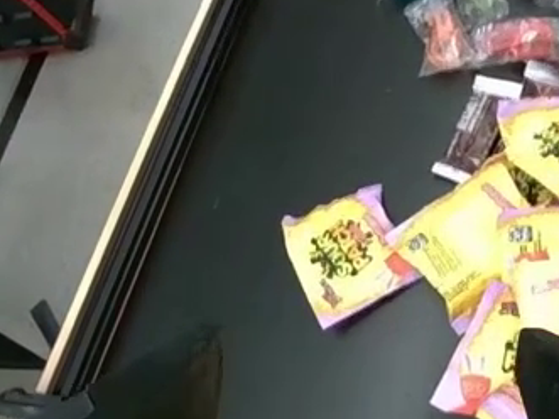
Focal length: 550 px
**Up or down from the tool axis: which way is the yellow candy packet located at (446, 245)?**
down

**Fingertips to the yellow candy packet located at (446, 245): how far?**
22.5 cm

